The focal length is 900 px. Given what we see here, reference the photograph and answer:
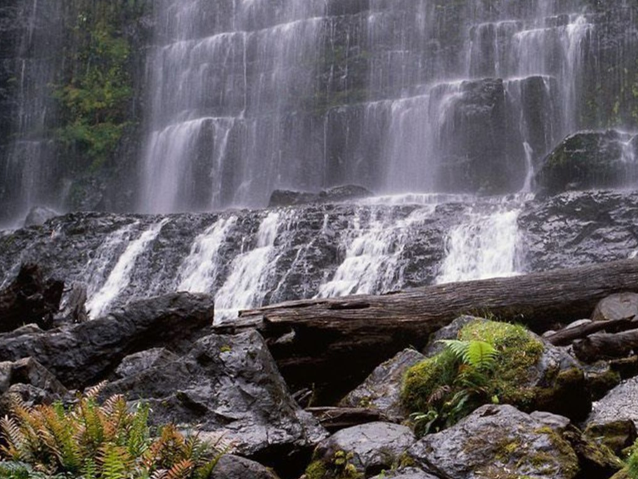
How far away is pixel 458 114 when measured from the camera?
1383cm

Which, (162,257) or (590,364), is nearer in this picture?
(590,364)

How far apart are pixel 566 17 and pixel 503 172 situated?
300 centimetres

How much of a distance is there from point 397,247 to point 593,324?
15.4ft

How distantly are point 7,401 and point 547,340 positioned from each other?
3.05 metres

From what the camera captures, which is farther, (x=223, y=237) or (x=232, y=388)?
(x=223, y=237)

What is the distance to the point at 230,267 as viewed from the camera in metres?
11.3

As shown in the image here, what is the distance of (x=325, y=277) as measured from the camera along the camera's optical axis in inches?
408

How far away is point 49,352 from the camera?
624 centimetres

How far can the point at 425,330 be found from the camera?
6.13 meters

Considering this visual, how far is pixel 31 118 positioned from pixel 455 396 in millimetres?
17324

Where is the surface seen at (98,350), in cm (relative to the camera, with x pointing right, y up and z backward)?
(-137, -70, -632)

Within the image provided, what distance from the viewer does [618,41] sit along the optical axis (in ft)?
43.5

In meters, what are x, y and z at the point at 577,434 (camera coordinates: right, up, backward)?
(1.07, -0.82, -3.70)

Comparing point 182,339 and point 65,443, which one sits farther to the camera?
point 182,339

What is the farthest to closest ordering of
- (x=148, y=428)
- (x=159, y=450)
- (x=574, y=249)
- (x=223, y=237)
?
(x=223, y=237), (x=574, y=249), (x=148, y=428), (x=159, y=450)

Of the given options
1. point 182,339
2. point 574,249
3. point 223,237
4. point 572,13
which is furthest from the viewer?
point 572,13

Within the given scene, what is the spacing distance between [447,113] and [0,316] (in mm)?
7906

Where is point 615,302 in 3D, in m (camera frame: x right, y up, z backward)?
(2.03, -0.45, -6.01)

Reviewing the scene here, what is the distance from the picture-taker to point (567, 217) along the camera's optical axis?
379 inches

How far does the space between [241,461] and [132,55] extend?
55.2 ft

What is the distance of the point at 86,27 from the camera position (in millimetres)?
20232

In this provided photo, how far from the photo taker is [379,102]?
1553cm
